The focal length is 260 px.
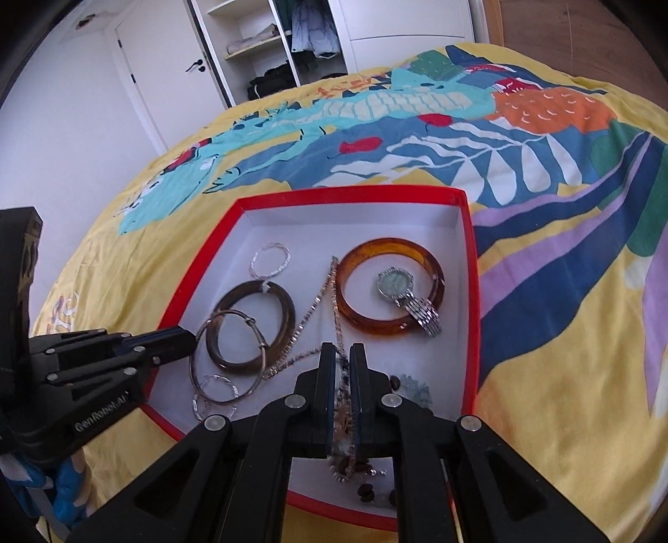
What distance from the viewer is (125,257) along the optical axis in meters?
0.32

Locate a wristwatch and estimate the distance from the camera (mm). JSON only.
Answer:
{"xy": [395, 284], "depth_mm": 168}

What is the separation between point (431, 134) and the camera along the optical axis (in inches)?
11.57

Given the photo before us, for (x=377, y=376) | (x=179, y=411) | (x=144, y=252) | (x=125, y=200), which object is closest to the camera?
(x=377, y=376)

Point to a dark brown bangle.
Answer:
(288, 309)

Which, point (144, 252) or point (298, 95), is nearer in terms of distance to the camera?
point (144, 252)

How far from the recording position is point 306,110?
1.719 feet

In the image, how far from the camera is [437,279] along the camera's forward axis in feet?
0.51

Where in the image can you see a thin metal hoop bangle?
(196,359)

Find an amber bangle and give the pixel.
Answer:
[358,317]

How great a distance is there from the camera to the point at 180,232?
0.30 meters

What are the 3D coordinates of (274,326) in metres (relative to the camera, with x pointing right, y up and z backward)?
(-0.046, -0.029, -0.175)

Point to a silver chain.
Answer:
(309,317)

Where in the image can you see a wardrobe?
(272, 45)

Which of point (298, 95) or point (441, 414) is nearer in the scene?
point (441, 414)

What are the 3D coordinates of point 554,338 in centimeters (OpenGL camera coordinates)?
(12.8, -3.2, -11.1)

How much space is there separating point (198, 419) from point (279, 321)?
96mm

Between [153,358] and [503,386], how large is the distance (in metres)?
0.20

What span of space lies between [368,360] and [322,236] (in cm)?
11.5

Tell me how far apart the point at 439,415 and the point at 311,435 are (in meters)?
0.08

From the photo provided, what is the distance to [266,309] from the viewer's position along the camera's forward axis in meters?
0.19

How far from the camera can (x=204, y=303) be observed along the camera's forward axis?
201mm

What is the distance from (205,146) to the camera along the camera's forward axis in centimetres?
55.5
